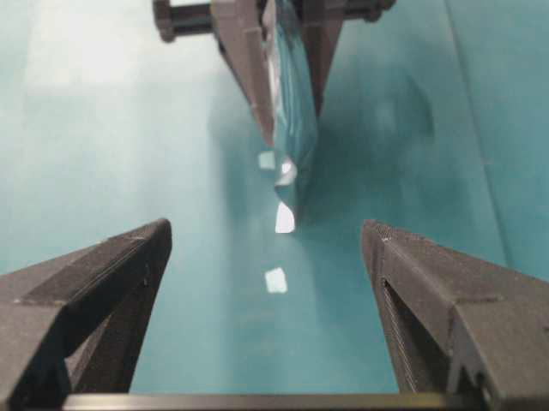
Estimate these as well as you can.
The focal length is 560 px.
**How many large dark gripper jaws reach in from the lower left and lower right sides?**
There are two large dark jaws.

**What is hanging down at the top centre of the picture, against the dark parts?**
A shiny teal strip of thin material

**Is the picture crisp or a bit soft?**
A bit soft

**How much further from the lens than the surface at x=524, y=303 is the surface at x=117, y=98? Use centimeters.**
17.3

**Answer this for the image: the scrap at pixel x=274, y=279 closer to the camera than the spot at pixel x=292, y=103?**
no

